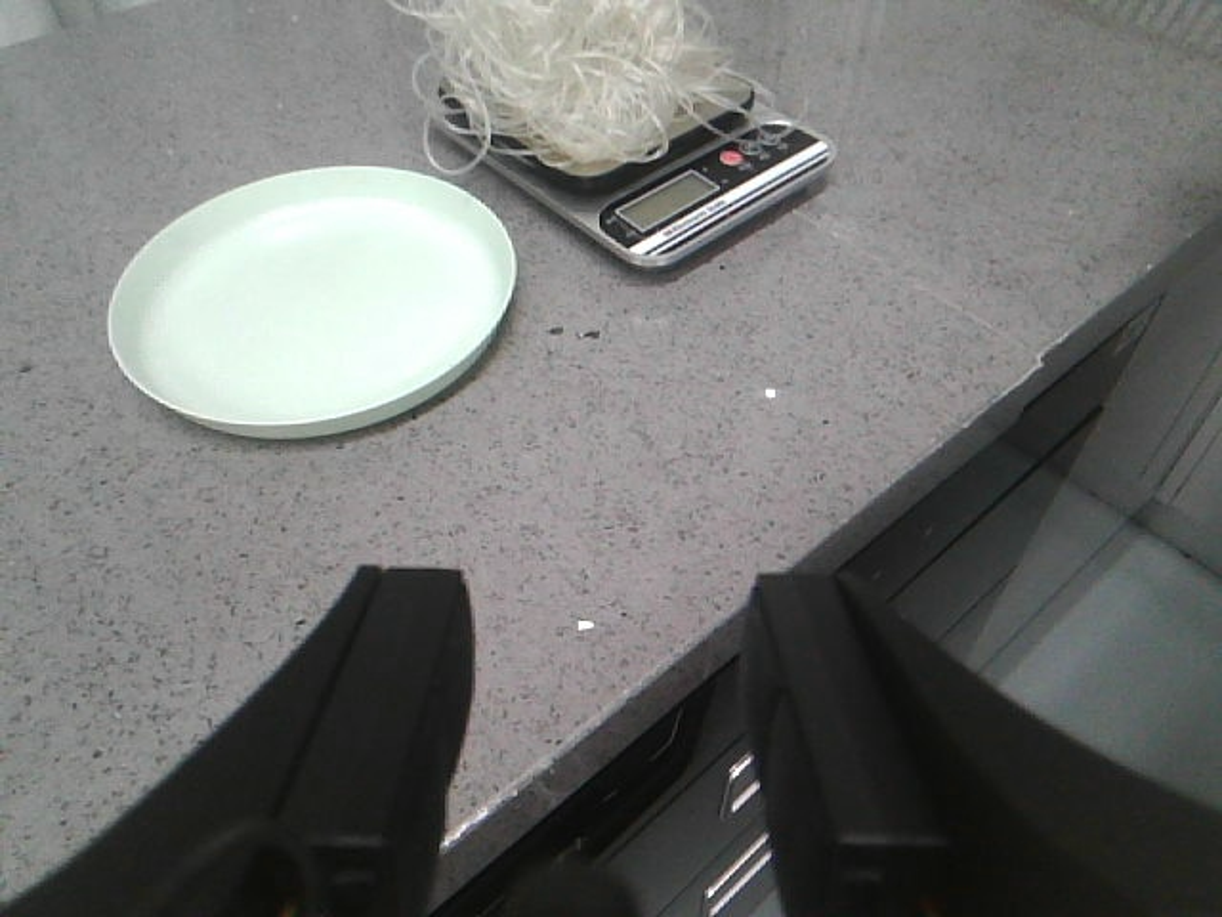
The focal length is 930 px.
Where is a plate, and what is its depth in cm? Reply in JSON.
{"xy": [316, 300], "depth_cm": 45.1}
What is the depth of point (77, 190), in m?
0.53
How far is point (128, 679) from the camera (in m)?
0.33
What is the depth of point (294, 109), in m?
0.58
